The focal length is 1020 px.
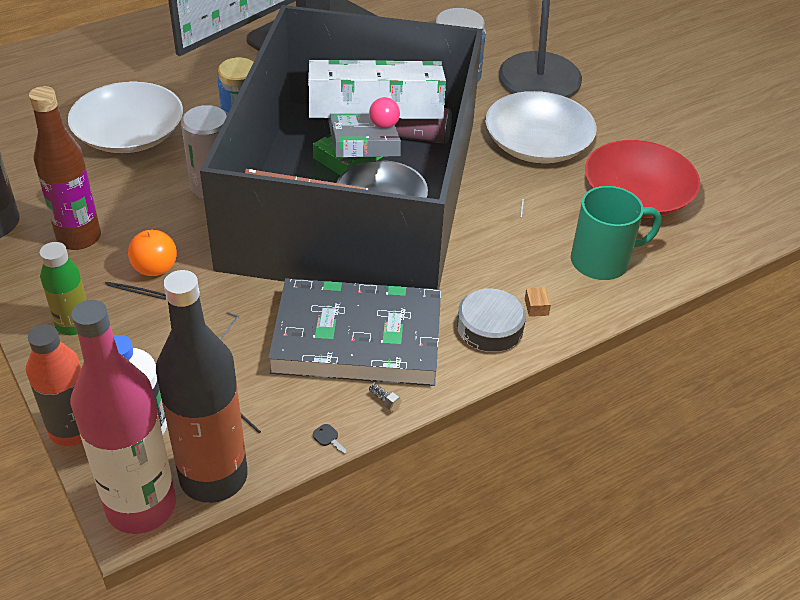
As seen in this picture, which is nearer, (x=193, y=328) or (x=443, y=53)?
(x=193, y=328)

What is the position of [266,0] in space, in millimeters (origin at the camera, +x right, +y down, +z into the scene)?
(-212, -476, 1626)

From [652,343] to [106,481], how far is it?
1800 mm

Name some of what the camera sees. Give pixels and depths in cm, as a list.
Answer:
- bowl (125, 116): 158.9 cm

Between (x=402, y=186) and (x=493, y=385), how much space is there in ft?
1.237

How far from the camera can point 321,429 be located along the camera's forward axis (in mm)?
1184

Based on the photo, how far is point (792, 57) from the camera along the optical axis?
5.833ft

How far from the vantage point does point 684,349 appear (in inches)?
100.39

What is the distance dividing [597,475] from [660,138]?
934mm

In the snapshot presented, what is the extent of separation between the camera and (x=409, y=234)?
1256 millimetres

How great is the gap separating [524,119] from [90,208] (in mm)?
677

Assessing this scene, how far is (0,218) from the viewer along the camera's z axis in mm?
1377

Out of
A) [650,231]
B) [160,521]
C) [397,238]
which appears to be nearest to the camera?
[160,521]

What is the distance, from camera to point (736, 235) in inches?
56.98

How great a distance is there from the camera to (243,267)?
4.421 feet

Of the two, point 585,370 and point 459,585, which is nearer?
point 459,585

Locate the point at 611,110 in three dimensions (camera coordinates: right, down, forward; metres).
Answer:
(0.341, -0.305, 1.650)

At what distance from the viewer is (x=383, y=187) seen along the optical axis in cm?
148.5
